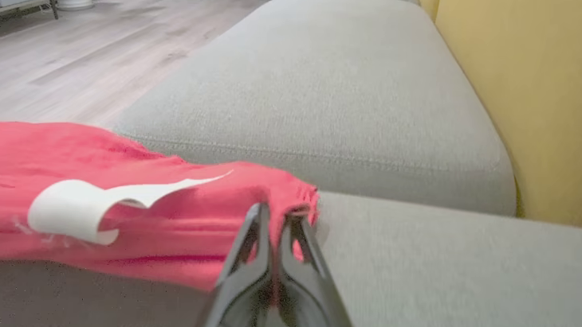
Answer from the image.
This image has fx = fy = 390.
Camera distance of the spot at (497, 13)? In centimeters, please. 70.6 cm
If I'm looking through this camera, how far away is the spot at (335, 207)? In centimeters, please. 33.1 cm
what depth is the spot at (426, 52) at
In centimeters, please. 77.9 cm
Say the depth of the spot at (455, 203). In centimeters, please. 46.0 cm
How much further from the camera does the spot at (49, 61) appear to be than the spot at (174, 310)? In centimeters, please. 165.0 cm
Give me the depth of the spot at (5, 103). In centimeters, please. 142.7 cm
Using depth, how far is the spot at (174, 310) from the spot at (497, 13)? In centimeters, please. 73.3 cm
